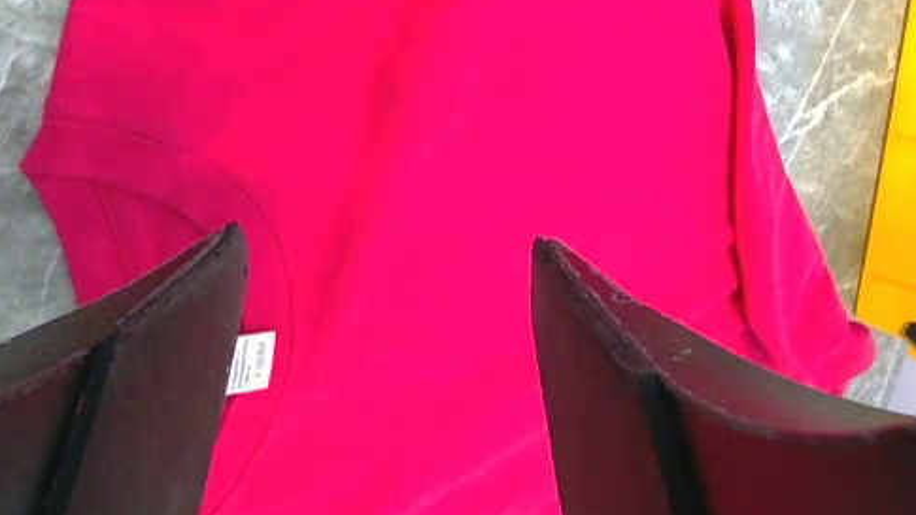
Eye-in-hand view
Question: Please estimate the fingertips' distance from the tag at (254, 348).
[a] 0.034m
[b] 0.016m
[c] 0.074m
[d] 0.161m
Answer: [d] 0.161m

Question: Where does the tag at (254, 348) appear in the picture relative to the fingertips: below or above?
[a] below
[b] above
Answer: [a] below

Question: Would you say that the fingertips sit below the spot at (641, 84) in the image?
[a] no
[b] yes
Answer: [b] yes

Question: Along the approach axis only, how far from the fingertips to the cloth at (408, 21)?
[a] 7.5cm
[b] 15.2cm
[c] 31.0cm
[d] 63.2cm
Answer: [b] 15.2cm

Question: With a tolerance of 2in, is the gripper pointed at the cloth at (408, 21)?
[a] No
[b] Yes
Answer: [a] No

